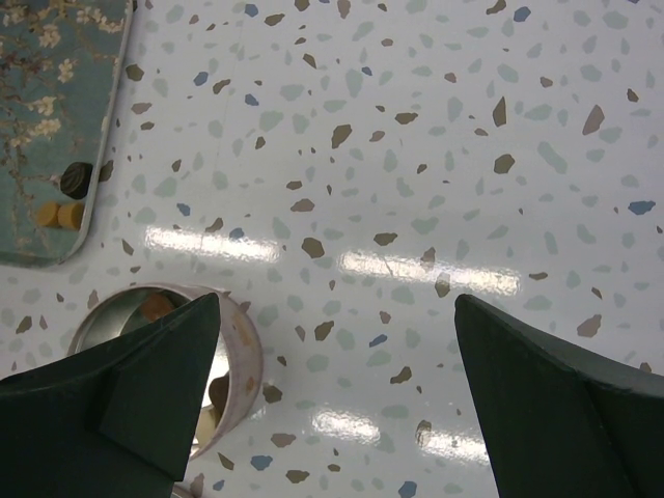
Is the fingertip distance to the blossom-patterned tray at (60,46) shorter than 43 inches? Yes
